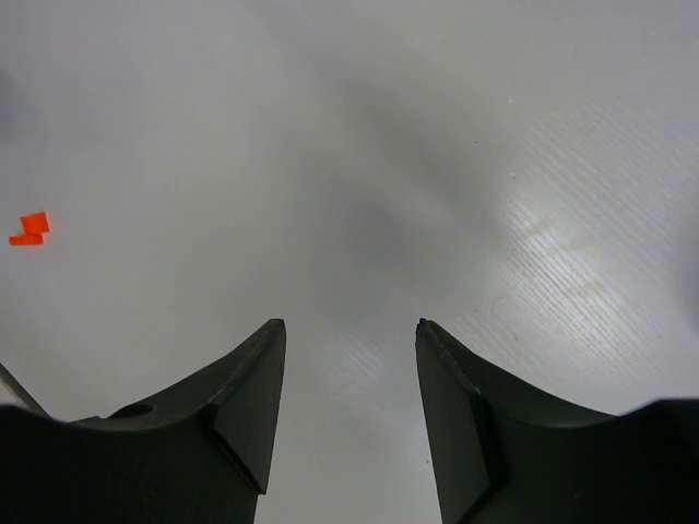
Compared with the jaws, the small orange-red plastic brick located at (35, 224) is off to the left.
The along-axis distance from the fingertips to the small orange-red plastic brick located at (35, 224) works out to 17.4 cm.
